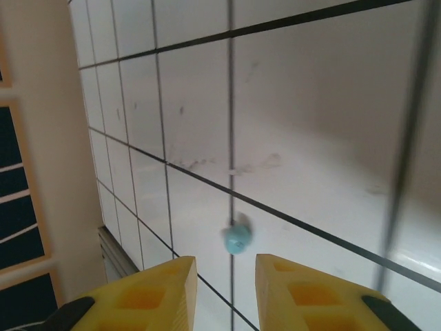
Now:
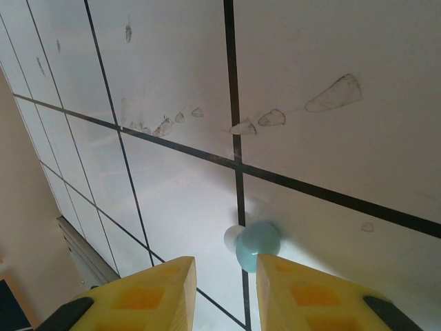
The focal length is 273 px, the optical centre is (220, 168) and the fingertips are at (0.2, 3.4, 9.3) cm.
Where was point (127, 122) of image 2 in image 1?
[172, 159]
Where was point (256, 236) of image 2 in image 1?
[236, 232]
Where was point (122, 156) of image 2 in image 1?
[165, 181]
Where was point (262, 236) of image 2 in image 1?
[241, 234]
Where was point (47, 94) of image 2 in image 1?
[118, 133]
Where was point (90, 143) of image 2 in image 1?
[143, 170]
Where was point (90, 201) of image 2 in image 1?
[133, 213]
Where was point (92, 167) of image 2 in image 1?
[141, 187]
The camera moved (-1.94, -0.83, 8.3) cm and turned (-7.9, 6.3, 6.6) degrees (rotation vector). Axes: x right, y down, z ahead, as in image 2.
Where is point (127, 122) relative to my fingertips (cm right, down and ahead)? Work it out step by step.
In image 1: (172, 159)
Lens distortion: small
Without the rotation = (172, 159) rotated by (7.9, -6.3, -6.6) degrees = (137, 128)
Disparity in x = 137 - 127 = 10 px
Pixels from centre = 137 - 220 = -83 px
Depth = (focal length * move right - pixels from centre * move ahead) / disparity = (273 * (-1.94) - (-83) * 8.3) / 10 = (-529.62 - (-688.9)) / 10 = 159.28 / 10 = 15.9 cm
Right of the camera = (x - centre x) * depth / focal length = (127 - 220) * 15.9 / 273 = -5.4 cm
Down from the camera = (y - centre y) * depth / focal length = (122 - 168) * 15.9 / 273 = -2.7 cm
From the fingertips = (right, down, depth) - fingertips = (-5.4, -2.7, 15.9) - (0.2, 3.4, 9.3) = (-5.6, -6.1, 6.6) cm
Between the fingers? no
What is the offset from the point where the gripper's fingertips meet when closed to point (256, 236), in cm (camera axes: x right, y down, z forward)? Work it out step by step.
In image 1: (236, 232)
Lens distortion: small
Without the rotation = (236, 232) rotated by (7.9, -6.3, -6.6) degrees = (211, 193)
Disparity in x = 211 - 256 = -45 px
Pixels from centre = 211 - 220 = -9 px
Depth = (focal length * move right - pixels from centre * move ahead) / disparity = (273 * (-1.94) - (-9) * 8.3) / (-45) = (-529.62 - (-74.7)) / (-45) = -454.92 / (-45) = 10.1 cm
Right of the camera = (x - centre x) * depth / focal length = (256 - 220) * 10.1 / 273 = 1.3 cm
Down from the camera = (y - centre y) * depth / focal length = (236 - 168) * 10.1 / 273 = 2.5 cm
From the fingertips = (right, down, depth) - fingertips = (1.3, 2.5, 10.1) - (0.2, 3.4, 9.3) = (1.1, -0.9, 0.8) cm
Between the fingers? maybe
